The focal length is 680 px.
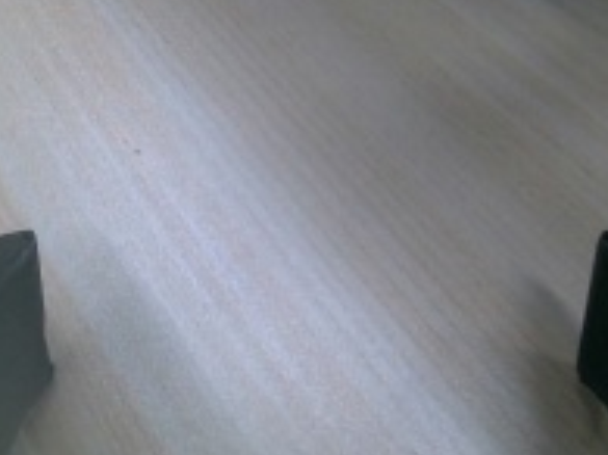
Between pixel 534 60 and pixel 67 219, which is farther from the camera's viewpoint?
pixel 534 60

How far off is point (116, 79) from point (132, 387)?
0.198 ft

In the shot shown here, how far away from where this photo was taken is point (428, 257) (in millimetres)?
112

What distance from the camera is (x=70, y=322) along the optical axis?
0.10 m

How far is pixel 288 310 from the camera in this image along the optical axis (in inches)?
4.19

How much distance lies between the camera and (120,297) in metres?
0.11

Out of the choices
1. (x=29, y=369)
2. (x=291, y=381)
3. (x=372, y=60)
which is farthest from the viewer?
(x=372, y=60)

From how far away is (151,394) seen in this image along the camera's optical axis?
99 mm

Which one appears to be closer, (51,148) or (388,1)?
(51,148)

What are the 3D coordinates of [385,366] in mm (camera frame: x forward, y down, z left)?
(103, 21, -12)

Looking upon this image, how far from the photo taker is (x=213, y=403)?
99mm

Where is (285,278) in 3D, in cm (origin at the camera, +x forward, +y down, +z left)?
(10.9, 0.8, 0.3)

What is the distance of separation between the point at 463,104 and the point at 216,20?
0.05 meters

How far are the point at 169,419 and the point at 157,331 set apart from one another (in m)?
0.01

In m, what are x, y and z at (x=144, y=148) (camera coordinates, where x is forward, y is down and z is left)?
(0.120, -0.014, 0.029)

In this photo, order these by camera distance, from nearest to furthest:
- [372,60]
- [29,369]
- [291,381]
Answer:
[29,369] → [291,381] → [372,60]

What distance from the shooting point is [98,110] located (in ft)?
0.41

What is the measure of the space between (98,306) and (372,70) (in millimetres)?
68

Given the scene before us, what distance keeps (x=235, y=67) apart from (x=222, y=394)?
0.208 feet

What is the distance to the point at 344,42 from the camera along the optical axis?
134mm

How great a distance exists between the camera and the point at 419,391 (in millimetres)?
101

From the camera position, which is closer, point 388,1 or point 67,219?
point 67,219

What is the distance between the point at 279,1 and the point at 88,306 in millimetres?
74
